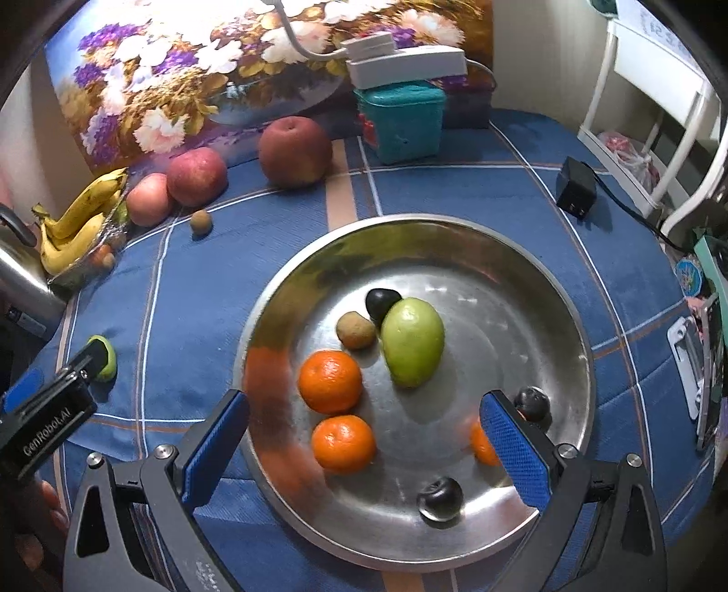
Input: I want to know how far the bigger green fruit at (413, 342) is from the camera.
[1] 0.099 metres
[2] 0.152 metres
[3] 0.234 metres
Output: [2]
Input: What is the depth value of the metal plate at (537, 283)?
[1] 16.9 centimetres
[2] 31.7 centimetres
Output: [1]
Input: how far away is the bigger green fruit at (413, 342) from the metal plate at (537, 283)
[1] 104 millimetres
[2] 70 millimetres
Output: [1]
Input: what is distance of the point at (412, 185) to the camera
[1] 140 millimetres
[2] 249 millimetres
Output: [2]
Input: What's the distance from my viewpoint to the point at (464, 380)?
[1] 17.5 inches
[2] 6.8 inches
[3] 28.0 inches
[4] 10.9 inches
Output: [2]
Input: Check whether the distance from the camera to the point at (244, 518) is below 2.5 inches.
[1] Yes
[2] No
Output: [2]
